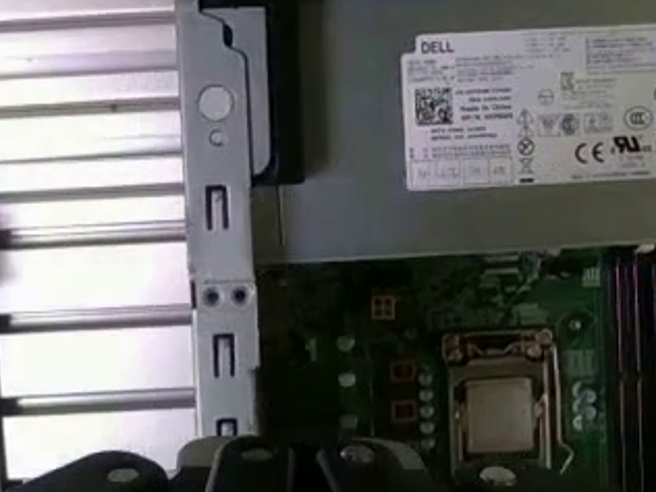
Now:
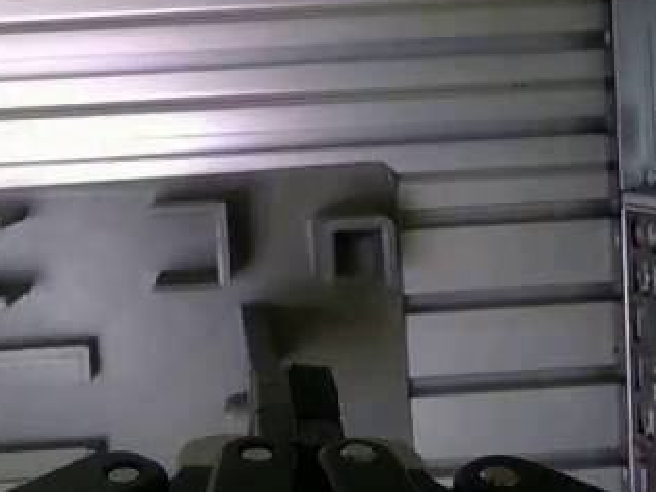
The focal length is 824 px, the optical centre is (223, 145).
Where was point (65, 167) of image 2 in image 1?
out of view
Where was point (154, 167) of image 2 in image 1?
out of view
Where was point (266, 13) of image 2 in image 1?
out of view
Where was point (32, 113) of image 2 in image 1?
out of view
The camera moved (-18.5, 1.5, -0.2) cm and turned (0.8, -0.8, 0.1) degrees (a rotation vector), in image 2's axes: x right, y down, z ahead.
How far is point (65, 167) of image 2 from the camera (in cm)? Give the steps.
Match in image 1: out of view, so can't triangulate
Depth ~ 38.1 cm
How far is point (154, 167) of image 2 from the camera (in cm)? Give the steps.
Match in image 1: out of view, so can't triangulate
Depth ~ 38.1 cm
